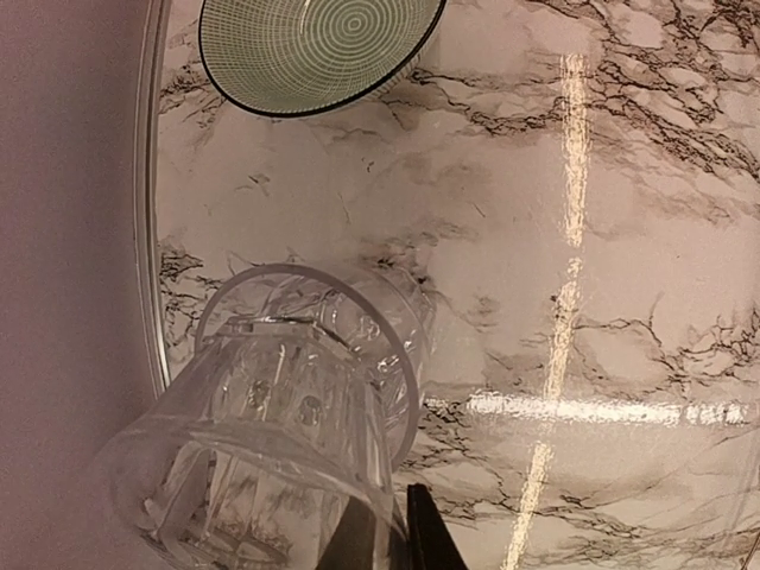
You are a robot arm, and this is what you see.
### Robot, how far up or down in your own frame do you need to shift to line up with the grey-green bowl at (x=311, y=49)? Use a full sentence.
In the eye-in-hand camera, the up/down gap between the gripper's aim and the grey-green bowl is 5.0 inches up.

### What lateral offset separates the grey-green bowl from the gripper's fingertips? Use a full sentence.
The horizontal offset in the image from the tool tip to the grey-green bowl is 1.6 inches left.

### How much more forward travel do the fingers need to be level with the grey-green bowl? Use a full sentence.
Only counting the approach direction, the grey-green bowl is forward of the fingertip plane by 5.8 inches.

